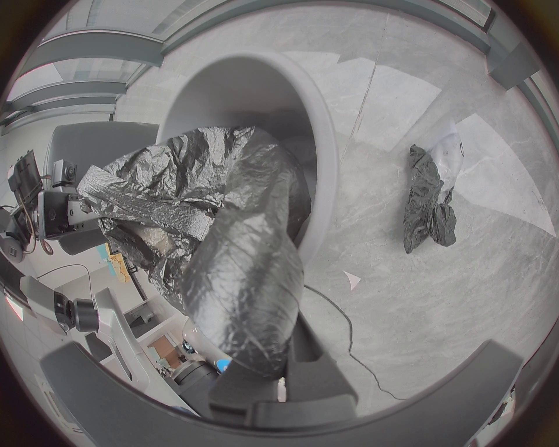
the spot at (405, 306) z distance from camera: 261 millimetres
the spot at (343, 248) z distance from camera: 310 millimetres
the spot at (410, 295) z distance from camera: 251 millimetres
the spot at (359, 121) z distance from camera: 236 millimetres
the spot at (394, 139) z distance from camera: 213 millimetres
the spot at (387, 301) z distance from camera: 281 millimetres
